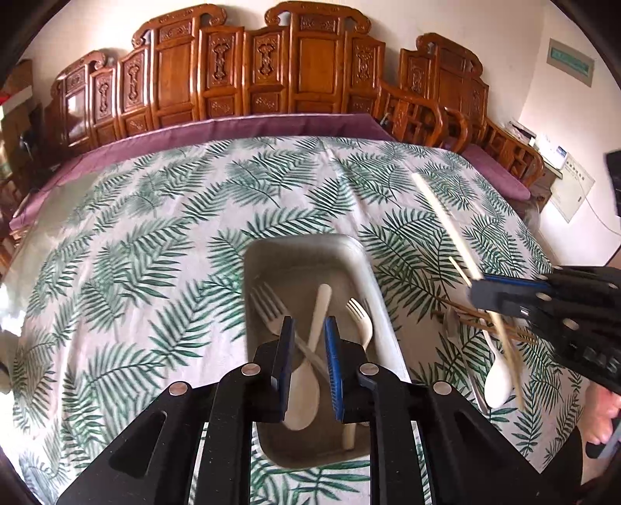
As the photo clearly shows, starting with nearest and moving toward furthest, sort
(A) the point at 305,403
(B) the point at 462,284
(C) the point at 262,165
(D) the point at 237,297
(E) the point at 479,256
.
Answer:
1. (A) the point at 305,403
2. (D) the point at 237,297
3. (B) the point at 462,284
4. (E) the point at 479,256
5. (C) the point at 262,165

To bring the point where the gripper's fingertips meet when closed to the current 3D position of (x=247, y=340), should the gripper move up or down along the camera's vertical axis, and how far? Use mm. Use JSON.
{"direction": "down", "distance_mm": 26}

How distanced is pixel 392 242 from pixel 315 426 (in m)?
0.260

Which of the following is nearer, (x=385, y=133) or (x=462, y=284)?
(x=462, y=284)

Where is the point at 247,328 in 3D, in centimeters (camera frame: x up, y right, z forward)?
(-5.3, -5.1, 18.7)

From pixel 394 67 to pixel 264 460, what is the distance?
5.093 feet

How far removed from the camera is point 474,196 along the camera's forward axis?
464 millimetres

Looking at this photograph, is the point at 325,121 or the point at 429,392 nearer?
the point at 429,392

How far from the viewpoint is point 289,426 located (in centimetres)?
16.2

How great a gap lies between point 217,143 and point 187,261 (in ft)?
1.209

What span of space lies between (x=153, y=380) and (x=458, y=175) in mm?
745

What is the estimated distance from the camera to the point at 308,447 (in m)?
0.163

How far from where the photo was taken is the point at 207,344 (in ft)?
0.720

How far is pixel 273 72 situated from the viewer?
0.860 meters

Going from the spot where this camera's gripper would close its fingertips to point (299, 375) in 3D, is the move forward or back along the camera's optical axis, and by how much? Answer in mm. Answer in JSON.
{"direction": "forward", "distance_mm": 72}

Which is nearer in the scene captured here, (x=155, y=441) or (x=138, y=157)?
(x=155, y=441)

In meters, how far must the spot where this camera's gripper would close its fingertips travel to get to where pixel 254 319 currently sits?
0.116

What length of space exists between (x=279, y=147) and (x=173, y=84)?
0.921 meters

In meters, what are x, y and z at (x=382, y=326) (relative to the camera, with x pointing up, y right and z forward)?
(-0.056, 0.066, 0.204)

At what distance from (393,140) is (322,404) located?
1.017 m

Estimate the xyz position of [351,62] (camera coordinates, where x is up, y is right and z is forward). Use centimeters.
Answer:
(101.1, 20.7, 86.3)

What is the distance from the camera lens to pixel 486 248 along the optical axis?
352 mm

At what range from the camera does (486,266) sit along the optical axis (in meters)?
0.324

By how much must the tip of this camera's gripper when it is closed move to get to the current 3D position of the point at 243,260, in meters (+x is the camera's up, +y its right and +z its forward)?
(0.039, -0.063, 0.089)

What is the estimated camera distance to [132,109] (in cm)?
79.0

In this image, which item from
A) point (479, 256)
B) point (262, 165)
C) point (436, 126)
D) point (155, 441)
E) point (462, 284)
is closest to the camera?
point (155, 441)

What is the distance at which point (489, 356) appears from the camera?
227mm
